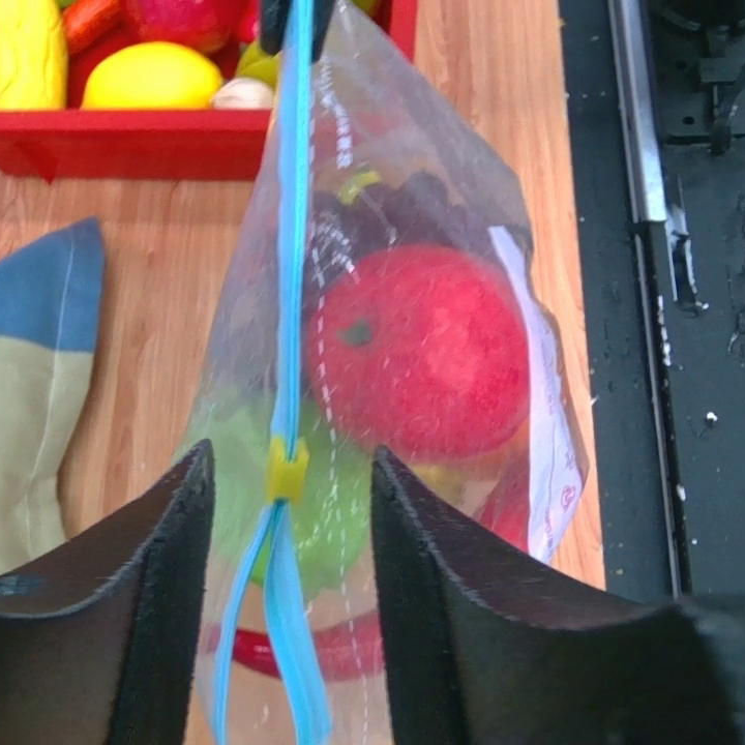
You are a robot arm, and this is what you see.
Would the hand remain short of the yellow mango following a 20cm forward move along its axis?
Yes.
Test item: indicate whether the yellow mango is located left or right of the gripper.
Left.
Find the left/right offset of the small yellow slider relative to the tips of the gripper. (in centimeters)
Left by 0.1cm.
